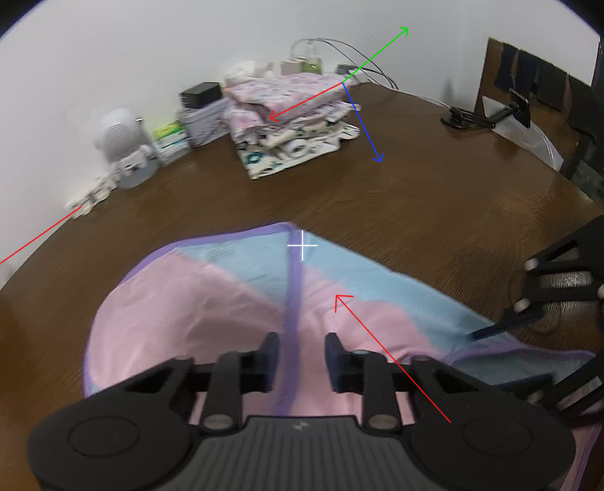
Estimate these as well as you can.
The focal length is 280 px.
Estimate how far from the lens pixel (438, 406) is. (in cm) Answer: 6.1
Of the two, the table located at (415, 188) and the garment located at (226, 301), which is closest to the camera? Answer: garment
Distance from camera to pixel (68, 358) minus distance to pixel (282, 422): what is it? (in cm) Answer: 16.5
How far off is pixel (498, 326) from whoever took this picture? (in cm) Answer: 16.9
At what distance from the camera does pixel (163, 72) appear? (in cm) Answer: 34.8
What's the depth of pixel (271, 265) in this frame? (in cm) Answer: 26.0
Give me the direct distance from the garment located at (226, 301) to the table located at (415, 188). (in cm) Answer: 25.2
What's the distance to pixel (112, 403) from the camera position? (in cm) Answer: 5.6
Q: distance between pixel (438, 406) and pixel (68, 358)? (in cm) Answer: 34.4
